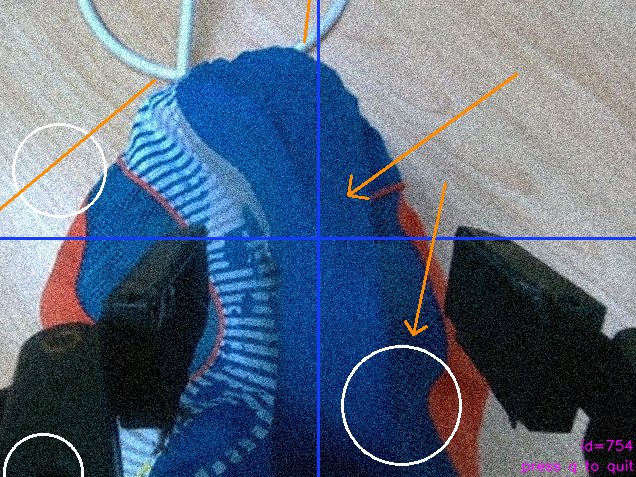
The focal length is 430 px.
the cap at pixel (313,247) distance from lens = 8.0 centimetres
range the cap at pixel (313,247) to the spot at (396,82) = 14.4 centimetres
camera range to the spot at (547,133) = 19.7 centimetres
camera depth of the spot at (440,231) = 18.8 centimetres
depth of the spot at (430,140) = 19.5 centimetres
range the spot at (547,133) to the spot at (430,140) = 5.2 centimetres
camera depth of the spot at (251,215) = 12.8 centimetres
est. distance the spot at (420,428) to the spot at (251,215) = 7.9 centimetres
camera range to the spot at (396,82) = 19.9 centimetres
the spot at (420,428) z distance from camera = 12.6 centimetres
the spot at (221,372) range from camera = 13.1 centimetres
